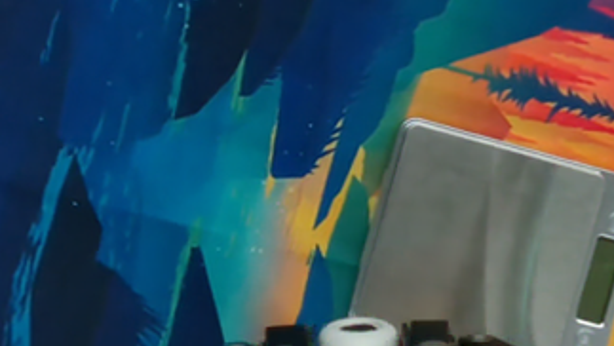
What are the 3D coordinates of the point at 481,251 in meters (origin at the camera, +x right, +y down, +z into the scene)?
(0.078, 0.035, 0.381)

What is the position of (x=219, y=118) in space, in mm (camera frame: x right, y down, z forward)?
(-39, -24, 385)

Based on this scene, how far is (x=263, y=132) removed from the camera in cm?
38.6

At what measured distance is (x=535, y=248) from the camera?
0.380m

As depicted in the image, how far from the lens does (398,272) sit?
0.384m

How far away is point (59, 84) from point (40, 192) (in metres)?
0.048

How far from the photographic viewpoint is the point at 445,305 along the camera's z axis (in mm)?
385

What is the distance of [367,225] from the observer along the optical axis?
1.280 feet

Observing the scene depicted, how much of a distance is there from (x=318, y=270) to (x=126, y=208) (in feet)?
0.295

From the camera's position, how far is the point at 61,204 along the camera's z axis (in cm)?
38.9

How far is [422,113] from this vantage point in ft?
1.261

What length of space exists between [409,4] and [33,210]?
18.9 cm

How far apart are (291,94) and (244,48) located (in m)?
0.029

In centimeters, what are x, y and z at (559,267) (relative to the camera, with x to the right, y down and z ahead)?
(11.3, 4.2, 38.2)

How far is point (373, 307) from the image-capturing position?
1.269ft

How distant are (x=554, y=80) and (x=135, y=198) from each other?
0.641 ft

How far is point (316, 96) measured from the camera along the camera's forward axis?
1.259 feet
